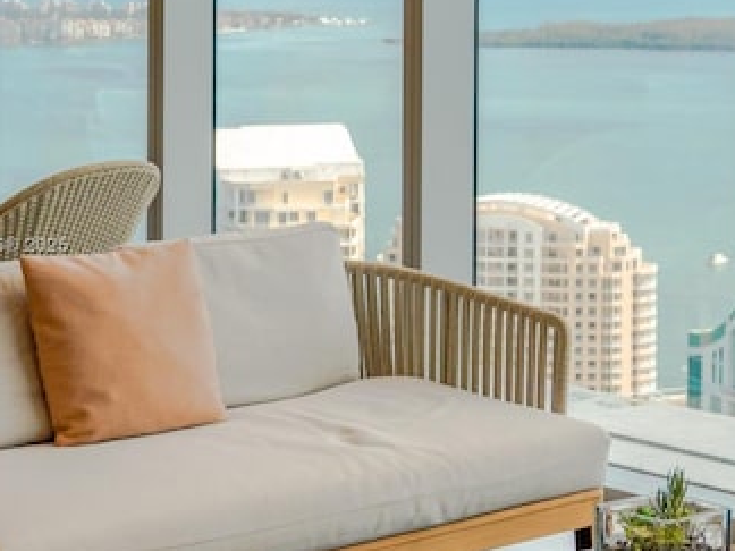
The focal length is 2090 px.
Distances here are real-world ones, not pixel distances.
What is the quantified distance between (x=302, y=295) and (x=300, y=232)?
18 cm

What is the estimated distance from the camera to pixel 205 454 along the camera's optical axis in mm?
4022

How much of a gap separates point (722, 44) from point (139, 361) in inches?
63.6

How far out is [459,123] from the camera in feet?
18.3

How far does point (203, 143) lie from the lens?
21.1 ft

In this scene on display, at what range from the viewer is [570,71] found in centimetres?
531

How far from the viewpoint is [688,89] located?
4.98 metres

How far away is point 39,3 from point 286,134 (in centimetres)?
145

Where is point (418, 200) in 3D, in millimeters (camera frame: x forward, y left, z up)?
(5610, -137, 201)

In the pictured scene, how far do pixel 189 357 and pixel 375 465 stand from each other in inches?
21.1

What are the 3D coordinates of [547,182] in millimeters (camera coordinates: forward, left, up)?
(5388, -467, 241)

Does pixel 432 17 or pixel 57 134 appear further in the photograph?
pixel 57 134

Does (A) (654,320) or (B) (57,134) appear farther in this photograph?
(B) (57,134)

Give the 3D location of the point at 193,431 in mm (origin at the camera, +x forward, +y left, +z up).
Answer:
(4263, 350, -317)

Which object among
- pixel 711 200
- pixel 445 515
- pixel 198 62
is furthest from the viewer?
pixel 198 62

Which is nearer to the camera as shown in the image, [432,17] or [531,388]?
[531,388]

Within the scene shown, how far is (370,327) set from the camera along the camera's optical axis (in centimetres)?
495

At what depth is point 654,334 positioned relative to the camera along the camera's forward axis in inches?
201

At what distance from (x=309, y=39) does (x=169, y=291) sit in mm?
1891

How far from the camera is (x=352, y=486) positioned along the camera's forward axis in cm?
395

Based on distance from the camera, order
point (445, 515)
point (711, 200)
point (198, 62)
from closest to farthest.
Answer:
1. point (445, 515)
2. point (711, 200)
3. point (198, 62)

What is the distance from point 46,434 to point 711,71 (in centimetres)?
181

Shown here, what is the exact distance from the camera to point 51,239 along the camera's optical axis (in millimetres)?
5055
